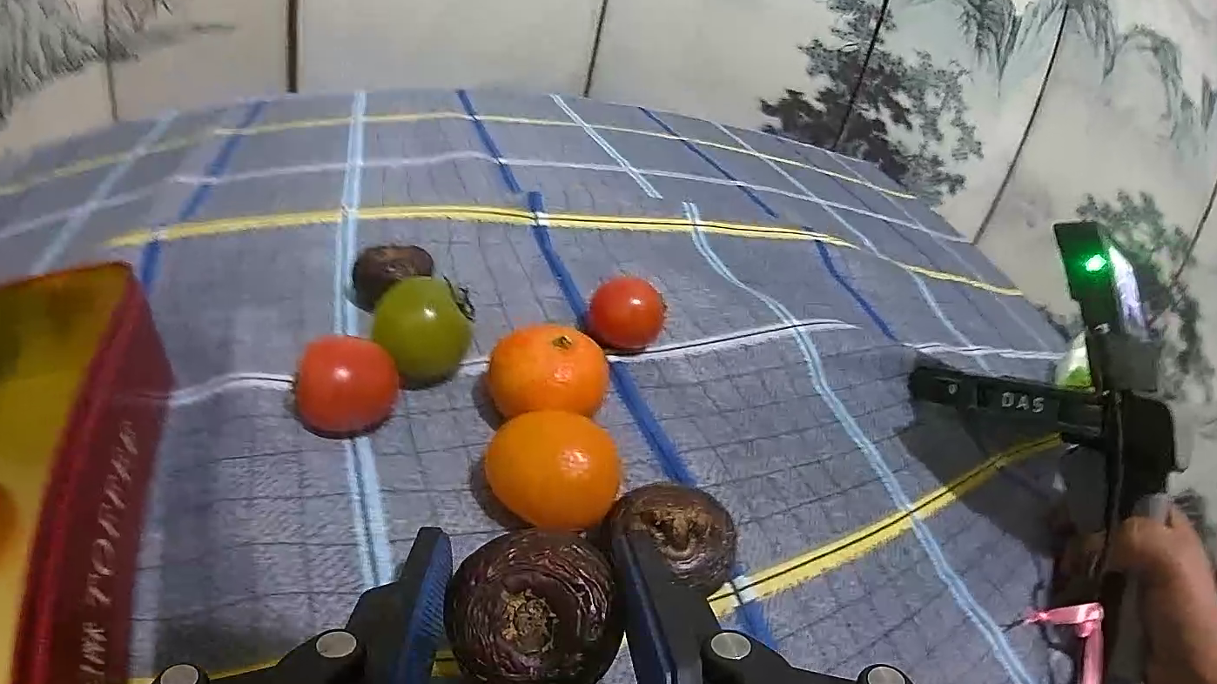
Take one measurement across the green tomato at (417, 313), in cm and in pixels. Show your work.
Real size ≈ 3.8 cm
Opposite edges: (394, 283), (458, 367)
Apparent size = √((458 − 394)² + (367 − 283)²) = 106 px
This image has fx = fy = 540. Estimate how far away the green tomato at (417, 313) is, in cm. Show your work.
Depth = focal length × real size ÷ apparent size = 540 × 3.8 ÷ 106 = 19.4 cm
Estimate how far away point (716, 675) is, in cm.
7.0
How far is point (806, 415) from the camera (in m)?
0.215
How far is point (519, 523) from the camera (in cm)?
16.0
